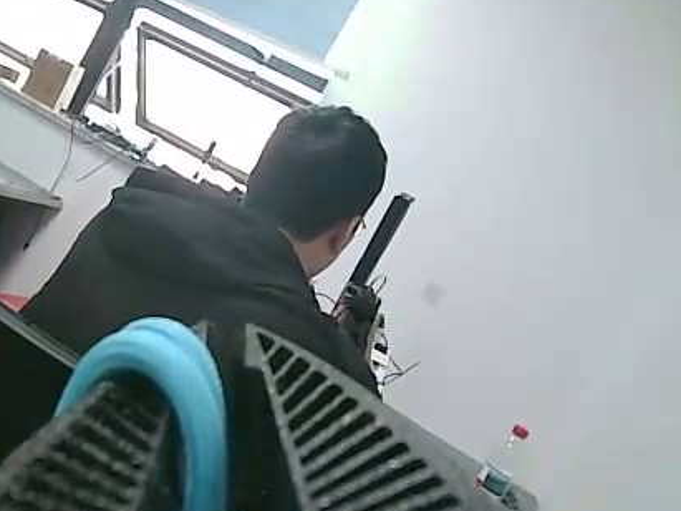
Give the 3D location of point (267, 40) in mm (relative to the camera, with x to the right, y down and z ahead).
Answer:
(-224, -662, 2274)

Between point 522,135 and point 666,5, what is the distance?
0.487 m

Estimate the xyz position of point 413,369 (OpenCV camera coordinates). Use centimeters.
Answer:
(19.4, 30.4, 206.9)

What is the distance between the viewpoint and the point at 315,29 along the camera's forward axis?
223.5 centimetres

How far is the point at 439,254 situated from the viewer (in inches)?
82.00

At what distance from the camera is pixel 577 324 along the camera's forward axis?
78.58 inches

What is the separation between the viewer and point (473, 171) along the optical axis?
6.832 feet

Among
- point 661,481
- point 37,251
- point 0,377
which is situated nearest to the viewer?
point 0,377

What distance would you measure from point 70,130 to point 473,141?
1385 mm

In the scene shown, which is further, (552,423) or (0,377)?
(552,423)

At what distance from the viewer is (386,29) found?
85.29 inches

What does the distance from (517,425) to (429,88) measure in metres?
0.932

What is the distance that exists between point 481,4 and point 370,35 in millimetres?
319

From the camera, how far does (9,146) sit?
8.480 ft

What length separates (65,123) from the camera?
254.2 cm

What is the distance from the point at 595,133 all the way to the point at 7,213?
182.7 cm

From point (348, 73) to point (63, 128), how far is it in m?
1.051

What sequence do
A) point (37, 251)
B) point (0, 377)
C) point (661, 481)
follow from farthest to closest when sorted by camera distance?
point (37, 251) → point (661, 481) → point (0, 377)

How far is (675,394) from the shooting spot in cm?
193.4

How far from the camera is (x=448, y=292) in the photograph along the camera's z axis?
6.784 feet

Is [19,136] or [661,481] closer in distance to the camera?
[661,481]

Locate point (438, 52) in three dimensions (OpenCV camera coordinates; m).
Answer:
(0.277, -0.576, 2.129)

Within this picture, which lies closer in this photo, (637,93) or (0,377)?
(0,377)
